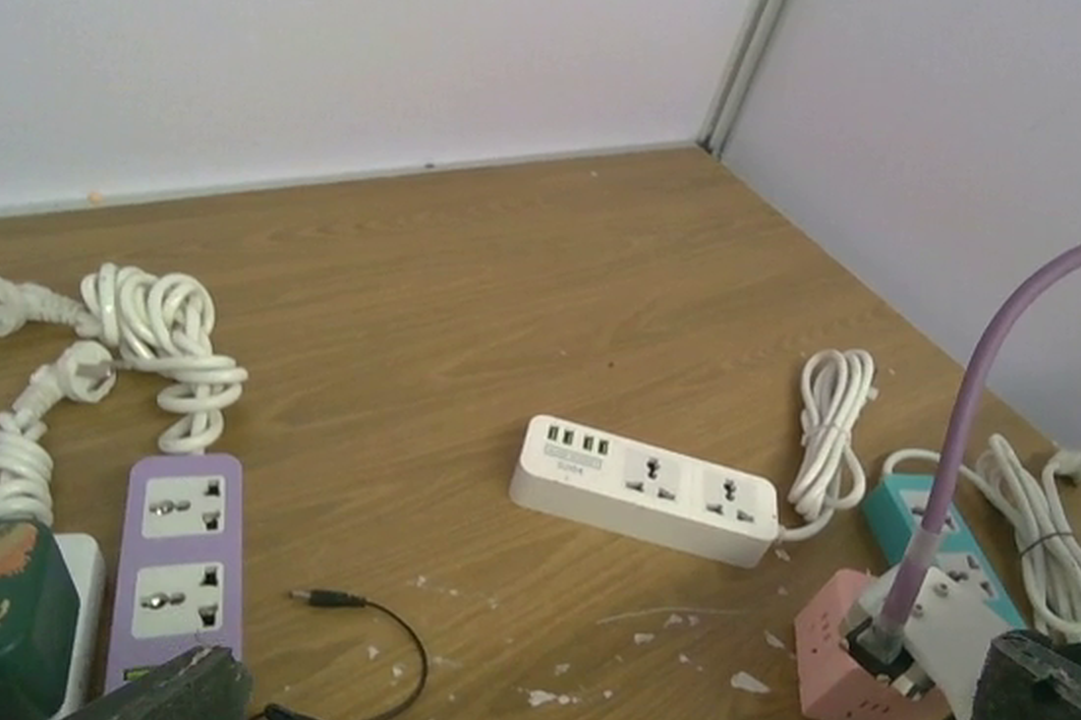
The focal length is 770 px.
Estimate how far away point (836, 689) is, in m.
0.386
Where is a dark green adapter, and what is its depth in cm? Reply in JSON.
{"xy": [26, 593], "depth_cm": 25.7}
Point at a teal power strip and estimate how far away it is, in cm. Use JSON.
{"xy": [895, 504], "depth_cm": 50.7}
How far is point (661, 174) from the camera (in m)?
0.799
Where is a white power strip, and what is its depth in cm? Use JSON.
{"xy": [586, 475], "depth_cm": 44.4}
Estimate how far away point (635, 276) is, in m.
0.652
